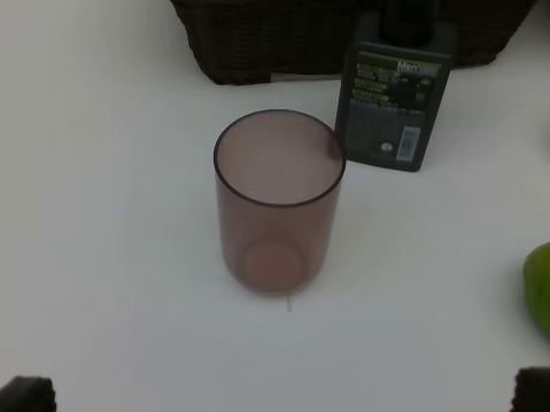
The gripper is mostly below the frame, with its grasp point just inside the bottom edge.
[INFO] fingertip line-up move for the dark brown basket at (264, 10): Left 0.1 centimetres, up 2.5 centimetres
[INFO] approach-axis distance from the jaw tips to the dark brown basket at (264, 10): 38.1 centimetres
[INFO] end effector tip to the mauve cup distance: 27.4 centimetres
